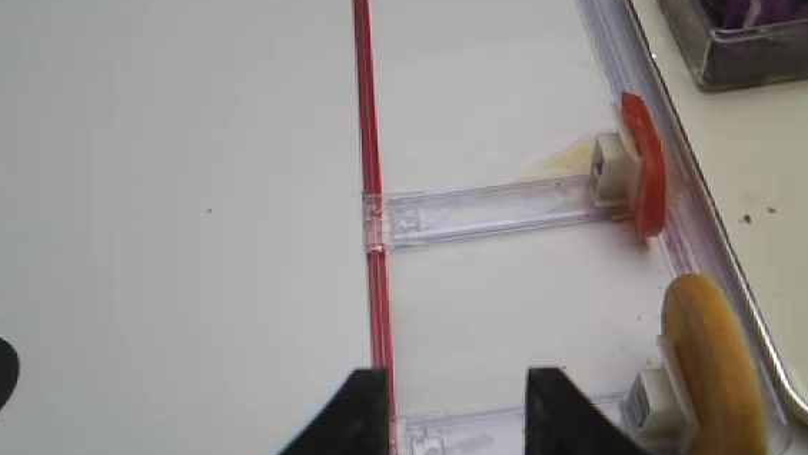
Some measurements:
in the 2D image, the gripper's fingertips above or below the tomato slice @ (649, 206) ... Below
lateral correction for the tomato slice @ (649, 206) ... Right
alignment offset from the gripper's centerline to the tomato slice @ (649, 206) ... Right: 99 millimeters, down: 34 millimeters
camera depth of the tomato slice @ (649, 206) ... 348 millimeters
